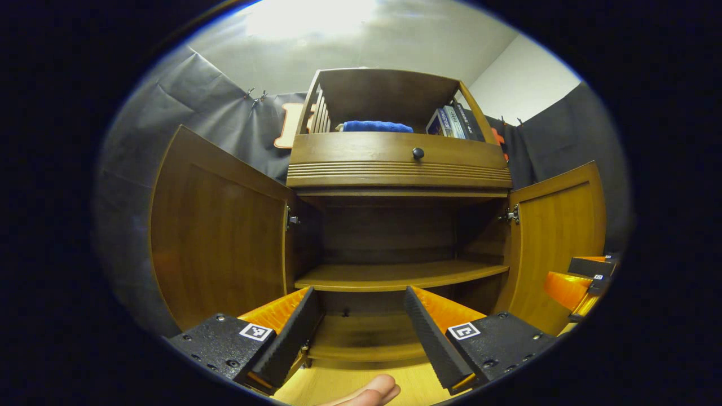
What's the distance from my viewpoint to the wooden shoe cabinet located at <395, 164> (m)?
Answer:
0.354m
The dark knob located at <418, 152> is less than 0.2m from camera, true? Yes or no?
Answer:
no
